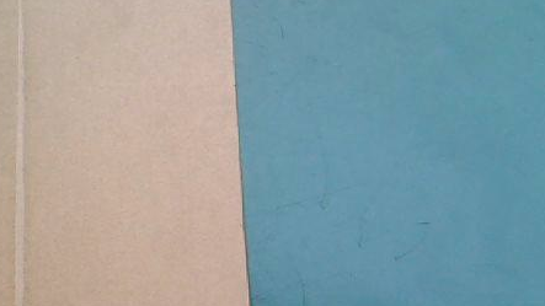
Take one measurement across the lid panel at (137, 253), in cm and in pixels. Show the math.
Physical size ≈ 9.6 cm
Opposite edges: (25, 253), (244, 253)
Size in the image = 244 - 25 = 219 px
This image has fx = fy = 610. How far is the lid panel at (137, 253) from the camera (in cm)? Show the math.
Depth = focal length × physical size / size in the image = 610 × 9.6 / 219 = 26.7 cm
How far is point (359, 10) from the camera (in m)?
0.274
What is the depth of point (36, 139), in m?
0.278
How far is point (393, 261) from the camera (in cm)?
25.2
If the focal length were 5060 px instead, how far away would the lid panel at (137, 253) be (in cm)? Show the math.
Depth = focal length × physical size / size in the image = 5060 × 9.6 / 219 = 221.8 cm
